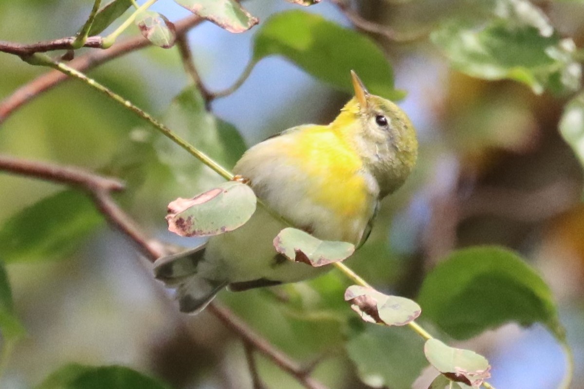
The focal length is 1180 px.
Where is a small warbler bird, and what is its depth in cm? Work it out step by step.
Pixel: (303, 196)
Endpoints: (180, 299), (404, 114)
Apparent size = sqrt((404 - 180)^2 + (299 - 114)^2) = 291 px
Actual size: about 10.2 cm
Distance from the camera = focal length * actual size / apparent size = 1180 * 10.2 / 291 = 41.4 cm
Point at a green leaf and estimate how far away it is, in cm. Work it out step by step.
Pixel: (326, 52)
Endpoints: (260, 26), (403, 94)
Apparent size = sqrt((403 - 260)^2 + (94 - 26)^2) = 158 px
Actual size: about 5.6 cm
Distance from the camera = focal length * actual size / apparent size = 1180 * 5.6 / 158 = 41.8 cm
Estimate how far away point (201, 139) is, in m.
0.41
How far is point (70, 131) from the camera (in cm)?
59.7
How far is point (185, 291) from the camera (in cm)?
42.8
